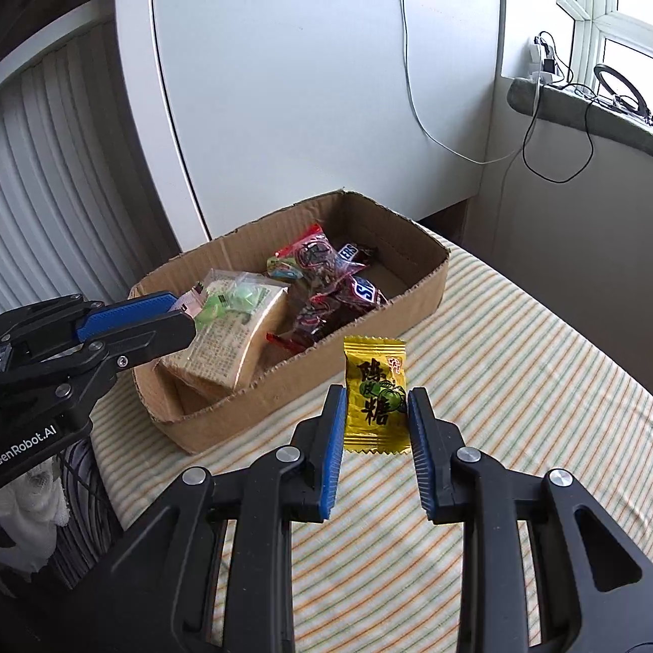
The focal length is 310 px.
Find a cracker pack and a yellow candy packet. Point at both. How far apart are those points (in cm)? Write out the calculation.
Cracker pack: pixel (231, 331), depth ≈ 21.8 cm
Yellow candy packet: pixel (376, 397), depth ≈ 11.8 cm
Gap in the image plane ≈ 11.1 cm
Depth gap = 21.8 − 11.8 = 10.0 cm
Distance = √(gap in the image plane² + depth gap²) = √(11.1² + 10.0²) = 14.9 cm
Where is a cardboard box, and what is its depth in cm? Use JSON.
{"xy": [412, 296], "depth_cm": 22.4}
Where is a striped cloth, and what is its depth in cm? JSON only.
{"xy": [522, 392], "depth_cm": 22.9}
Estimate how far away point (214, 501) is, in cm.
6.1
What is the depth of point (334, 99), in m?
0.340
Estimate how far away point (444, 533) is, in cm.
16.2
